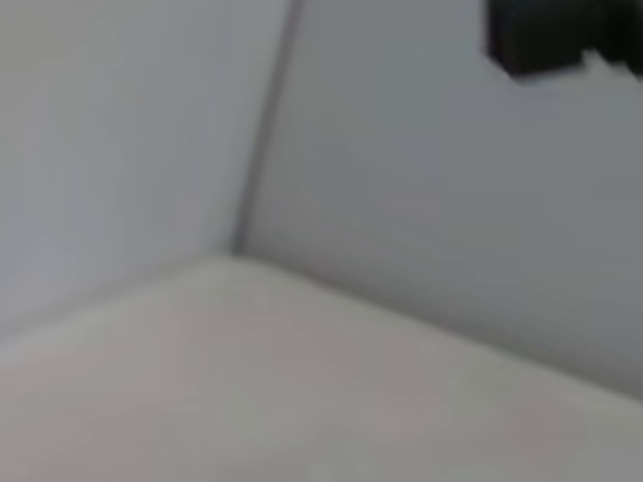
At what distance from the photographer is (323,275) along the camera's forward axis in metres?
0.944

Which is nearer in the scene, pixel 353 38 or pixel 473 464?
pixel 473 464

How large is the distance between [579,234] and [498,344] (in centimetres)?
9.1

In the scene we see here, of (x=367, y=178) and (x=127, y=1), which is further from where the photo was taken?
(x=367, y=178)

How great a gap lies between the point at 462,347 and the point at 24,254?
29.0cm

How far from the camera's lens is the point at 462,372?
2.757 ft

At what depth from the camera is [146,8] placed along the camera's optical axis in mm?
746

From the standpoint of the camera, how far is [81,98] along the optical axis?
0.720 meters

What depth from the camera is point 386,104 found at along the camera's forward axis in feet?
2.996

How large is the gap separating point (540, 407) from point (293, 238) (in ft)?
0.727

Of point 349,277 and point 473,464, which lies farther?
point 349,277

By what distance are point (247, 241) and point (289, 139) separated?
75 millimetres

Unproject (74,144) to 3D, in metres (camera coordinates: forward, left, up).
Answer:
(0.730, 0.123, 0.048)

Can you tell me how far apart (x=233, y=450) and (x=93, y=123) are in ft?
0.634

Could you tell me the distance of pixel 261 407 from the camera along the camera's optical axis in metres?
0.714

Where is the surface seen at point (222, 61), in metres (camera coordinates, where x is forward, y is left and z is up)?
(0.851, 0.058, 0.106)

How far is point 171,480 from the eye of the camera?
0.613 metres

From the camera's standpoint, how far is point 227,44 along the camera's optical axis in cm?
85.0

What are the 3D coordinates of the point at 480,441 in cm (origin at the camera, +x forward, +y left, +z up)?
(74.8, -8.5, -10.8)

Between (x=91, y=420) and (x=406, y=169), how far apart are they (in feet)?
1.096

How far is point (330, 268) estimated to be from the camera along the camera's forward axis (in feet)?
3.092
